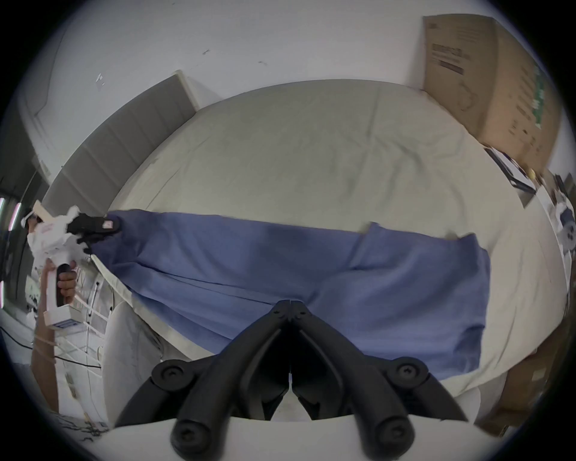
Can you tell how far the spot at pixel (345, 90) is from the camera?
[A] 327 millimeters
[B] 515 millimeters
B
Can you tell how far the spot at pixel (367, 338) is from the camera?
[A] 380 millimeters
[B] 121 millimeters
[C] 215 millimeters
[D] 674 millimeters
B
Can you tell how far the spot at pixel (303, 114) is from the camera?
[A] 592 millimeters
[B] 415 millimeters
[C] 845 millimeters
B
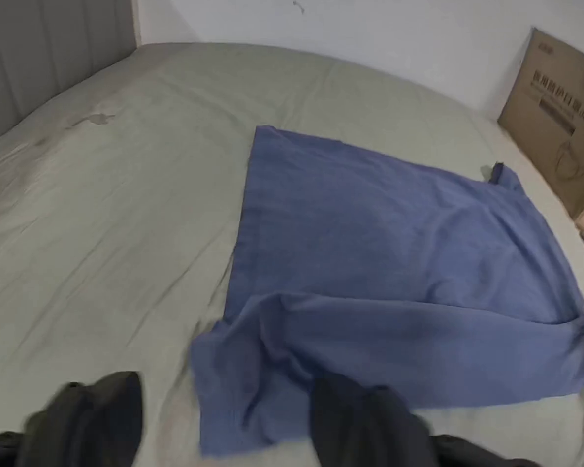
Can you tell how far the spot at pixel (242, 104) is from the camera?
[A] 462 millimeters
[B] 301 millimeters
A
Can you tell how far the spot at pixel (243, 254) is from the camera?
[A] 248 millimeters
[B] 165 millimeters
A
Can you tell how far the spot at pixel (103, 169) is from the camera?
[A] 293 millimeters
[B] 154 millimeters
A
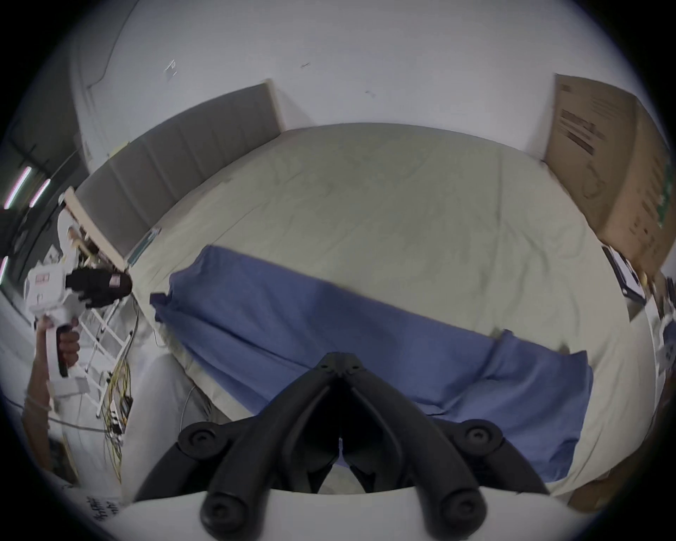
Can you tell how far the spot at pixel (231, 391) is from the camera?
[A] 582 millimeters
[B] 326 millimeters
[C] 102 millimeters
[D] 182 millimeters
D
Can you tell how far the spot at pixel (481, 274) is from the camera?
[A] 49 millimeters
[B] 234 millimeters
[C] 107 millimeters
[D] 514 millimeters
B
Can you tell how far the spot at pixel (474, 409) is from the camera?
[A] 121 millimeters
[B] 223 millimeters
A
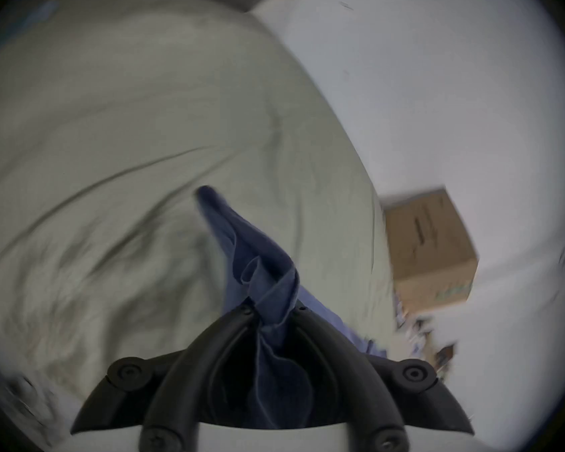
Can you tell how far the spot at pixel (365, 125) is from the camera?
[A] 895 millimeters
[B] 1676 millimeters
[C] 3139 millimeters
A
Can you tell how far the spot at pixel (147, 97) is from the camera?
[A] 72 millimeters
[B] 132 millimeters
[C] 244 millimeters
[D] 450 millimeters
B
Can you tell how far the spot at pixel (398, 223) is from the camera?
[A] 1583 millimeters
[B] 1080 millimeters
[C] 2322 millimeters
B
